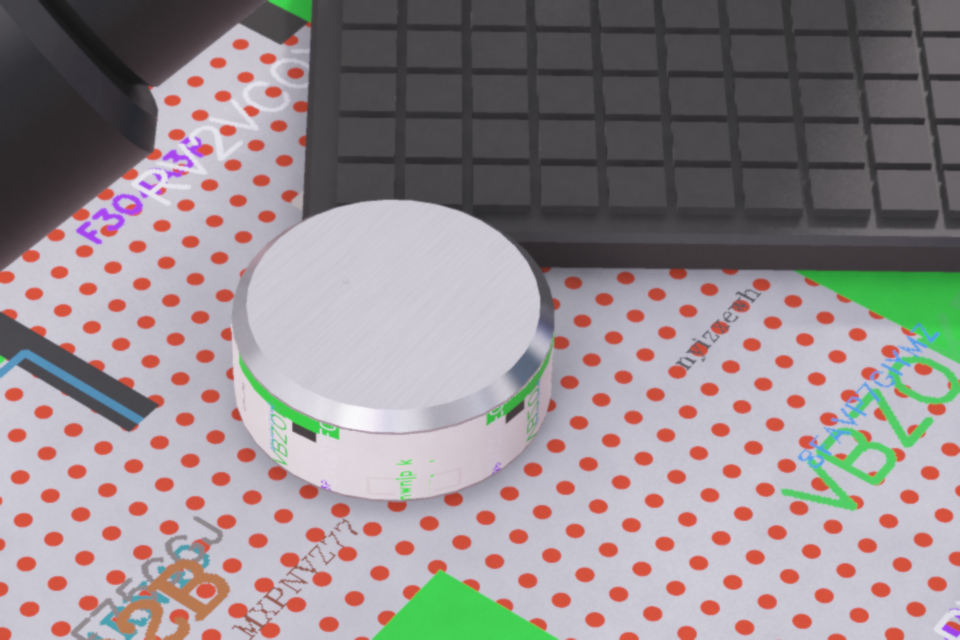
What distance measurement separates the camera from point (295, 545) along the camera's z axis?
84.5 centimetres

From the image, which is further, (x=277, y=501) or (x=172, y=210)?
(x=172, y=210)

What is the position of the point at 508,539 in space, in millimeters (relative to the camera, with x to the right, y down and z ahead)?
(7, 57, 848)

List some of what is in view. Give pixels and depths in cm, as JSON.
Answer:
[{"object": "can", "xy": [393, 350], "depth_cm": 84.6}]

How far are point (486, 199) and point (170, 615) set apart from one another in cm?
15.8

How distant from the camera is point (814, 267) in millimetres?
915

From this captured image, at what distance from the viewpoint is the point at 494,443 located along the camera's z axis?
84.9 cm

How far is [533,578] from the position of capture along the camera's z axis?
33.04 inches

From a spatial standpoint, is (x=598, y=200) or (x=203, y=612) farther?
(x=598, y=200)

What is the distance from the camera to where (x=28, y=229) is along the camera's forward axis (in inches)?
21.19

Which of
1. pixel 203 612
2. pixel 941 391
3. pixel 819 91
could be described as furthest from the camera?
pixel 819 91

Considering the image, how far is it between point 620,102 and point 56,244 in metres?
0.17

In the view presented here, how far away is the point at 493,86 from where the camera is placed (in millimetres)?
944

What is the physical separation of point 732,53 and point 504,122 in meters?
0.07

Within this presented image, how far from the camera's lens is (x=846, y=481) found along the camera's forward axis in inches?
34.04

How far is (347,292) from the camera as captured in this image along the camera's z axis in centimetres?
86.0

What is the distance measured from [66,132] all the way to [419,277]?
0.34 m

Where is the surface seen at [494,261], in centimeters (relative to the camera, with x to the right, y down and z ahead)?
(0.4, -1.6, 86.9)
